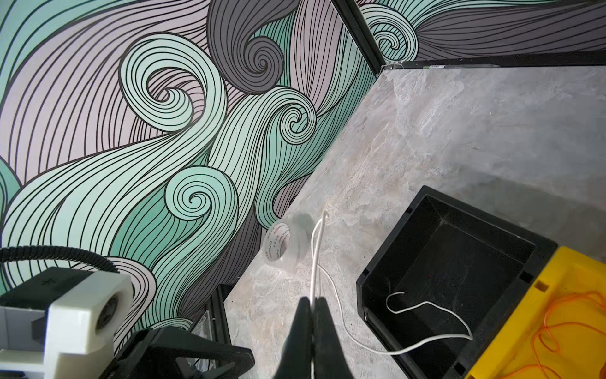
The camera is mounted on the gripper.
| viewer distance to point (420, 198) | 256mm |
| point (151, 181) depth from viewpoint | 445mm |
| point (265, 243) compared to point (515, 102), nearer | Point (515, 102) |
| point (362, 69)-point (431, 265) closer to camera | Point (431, 265) |
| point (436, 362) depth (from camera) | 241mm |
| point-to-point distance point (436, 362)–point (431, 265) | 101mm |
